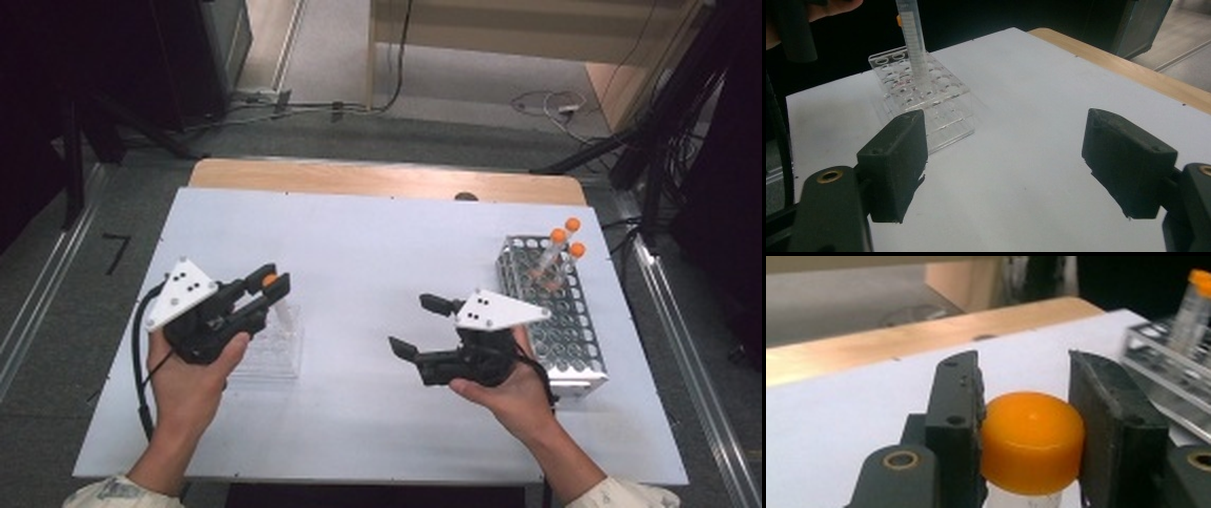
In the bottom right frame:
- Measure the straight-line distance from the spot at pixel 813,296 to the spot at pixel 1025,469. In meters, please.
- about 2.297 m
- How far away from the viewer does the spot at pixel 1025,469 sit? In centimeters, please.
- about 9.1 cm
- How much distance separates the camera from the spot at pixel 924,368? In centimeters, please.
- about 47.5 cm
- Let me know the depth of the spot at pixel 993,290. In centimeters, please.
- about 197.5 cm
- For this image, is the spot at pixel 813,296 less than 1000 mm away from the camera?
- no
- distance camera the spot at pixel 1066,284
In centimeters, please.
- about 171.7 cm
